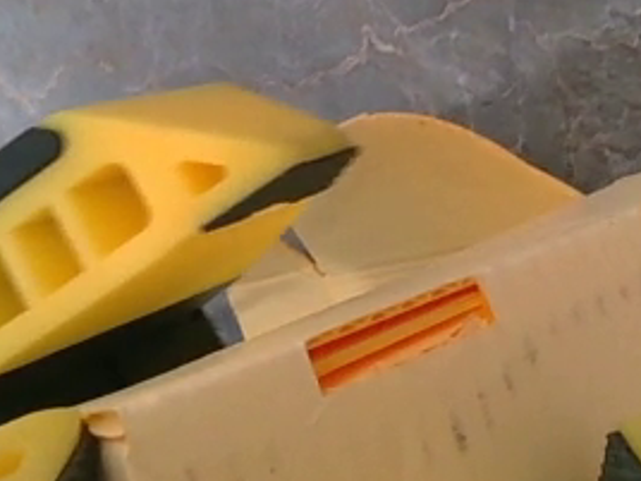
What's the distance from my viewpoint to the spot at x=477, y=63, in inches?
7.0
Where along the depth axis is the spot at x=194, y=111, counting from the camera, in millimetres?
130
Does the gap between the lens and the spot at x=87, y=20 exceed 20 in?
No.
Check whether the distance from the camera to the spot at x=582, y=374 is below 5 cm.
No.
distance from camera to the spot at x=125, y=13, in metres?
0.318
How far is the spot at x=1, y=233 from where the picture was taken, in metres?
0.132
